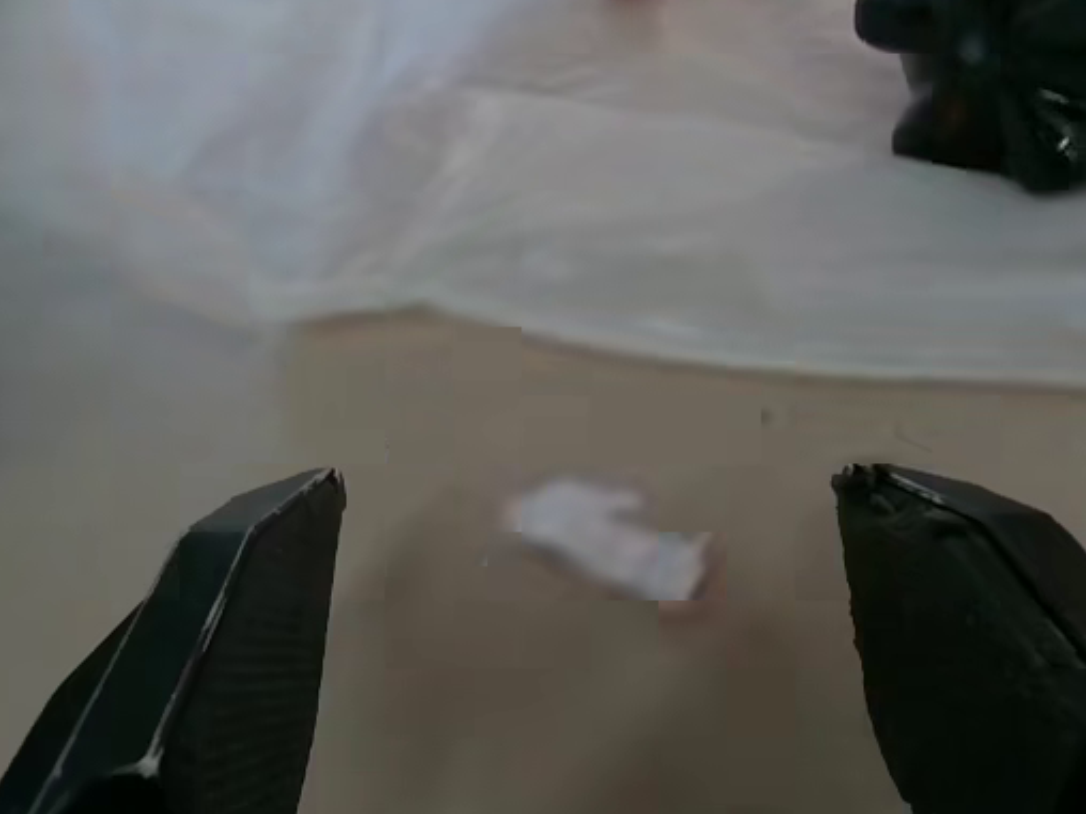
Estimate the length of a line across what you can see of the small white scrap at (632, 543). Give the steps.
Real size ≈ 2.7 cm
Opposite edges: (531, 493), (701, 578)
Size in the image = √((701 − 531)² + (578 − 493)²) = 190 px
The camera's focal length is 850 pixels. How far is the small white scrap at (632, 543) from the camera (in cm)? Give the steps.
Depth = focal length × real size / size in the image = 850 × 2.7 / 190 = 12.1 cm
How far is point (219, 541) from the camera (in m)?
0.071
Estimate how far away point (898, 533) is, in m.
0.081
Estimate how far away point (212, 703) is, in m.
0.061
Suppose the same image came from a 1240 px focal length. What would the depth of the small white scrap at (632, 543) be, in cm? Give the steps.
Depth = focal length × real size / size in the image = 1240 × 2.7 / 190 = 17.6 cm
